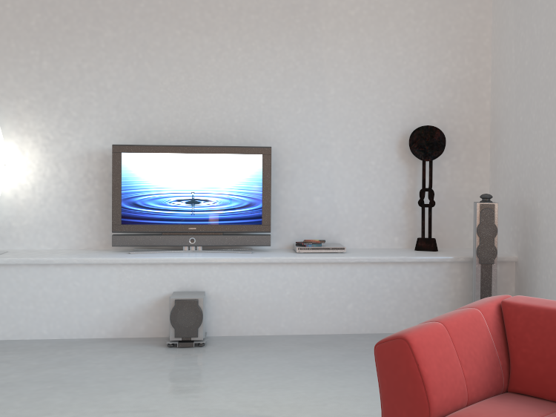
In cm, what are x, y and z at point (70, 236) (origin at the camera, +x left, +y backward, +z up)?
(183, -591, -24)

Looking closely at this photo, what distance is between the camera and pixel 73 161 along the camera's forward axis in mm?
5877

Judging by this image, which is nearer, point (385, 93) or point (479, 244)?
point (479, 244)

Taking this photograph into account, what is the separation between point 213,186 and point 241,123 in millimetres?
663

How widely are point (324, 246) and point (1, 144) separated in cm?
282

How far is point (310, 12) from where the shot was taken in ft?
19.5

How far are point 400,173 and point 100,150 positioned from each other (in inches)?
107

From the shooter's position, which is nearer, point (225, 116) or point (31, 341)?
point (31, 341)

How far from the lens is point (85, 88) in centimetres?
585

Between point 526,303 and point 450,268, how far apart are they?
2.56m

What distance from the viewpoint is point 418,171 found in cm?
608

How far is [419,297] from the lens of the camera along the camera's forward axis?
552cm

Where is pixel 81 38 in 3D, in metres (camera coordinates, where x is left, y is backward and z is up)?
(1.72, -5.83, 1.50)

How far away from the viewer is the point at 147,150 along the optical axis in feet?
18.6

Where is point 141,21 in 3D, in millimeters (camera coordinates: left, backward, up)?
(1212, -5854, 1655)

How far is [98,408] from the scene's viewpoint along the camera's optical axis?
376 centimetres

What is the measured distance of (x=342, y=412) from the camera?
3.67m

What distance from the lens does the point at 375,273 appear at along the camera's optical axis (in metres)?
5.49

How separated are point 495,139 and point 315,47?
1869 millimetres

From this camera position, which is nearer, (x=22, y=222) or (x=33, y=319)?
(x=33, y=319)

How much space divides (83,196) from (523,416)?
4401 mm
